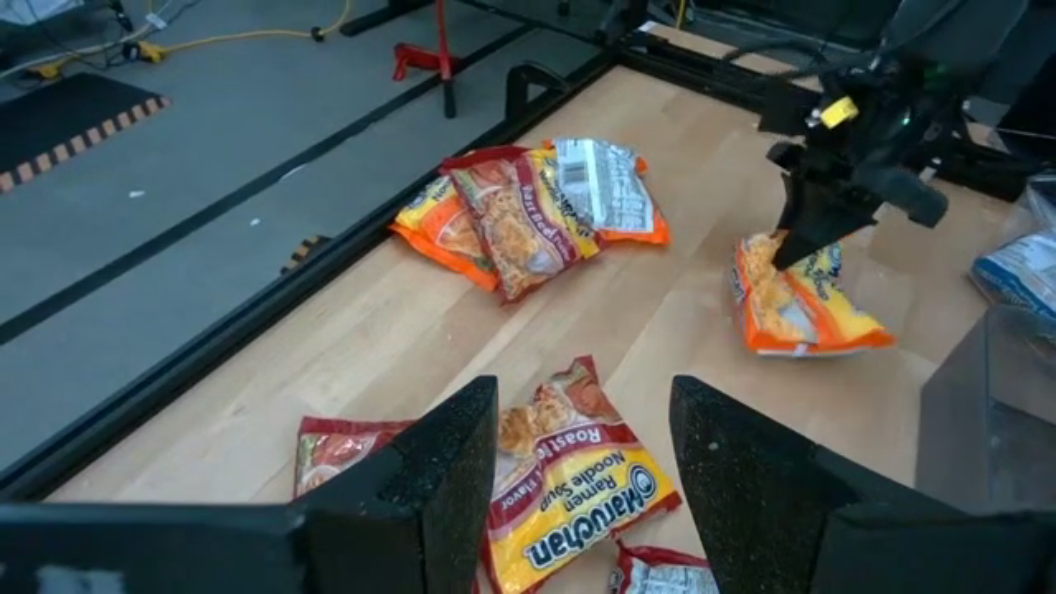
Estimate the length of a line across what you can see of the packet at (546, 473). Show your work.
True size ~ 9.4 cm
Edge pixels: (509, 409), (588, 546)
Apparent size = sqrt((588 - 509)**2 + (546 - 409)**2) = 158 px
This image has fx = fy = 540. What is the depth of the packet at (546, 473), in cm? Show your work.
Distance = focal length * true size / apparent size = 540 * 9.4 / 158 = 32.1 cm
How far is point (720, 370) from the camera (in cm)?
42.1
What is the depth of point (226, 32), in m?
2.539
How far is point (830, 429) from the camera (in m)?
0.392
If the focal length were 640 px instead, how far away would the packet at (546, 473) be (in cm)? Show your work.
Distance = focal length * true size / apparent size = 640 * 9.4 / 158 = 38.1 cm
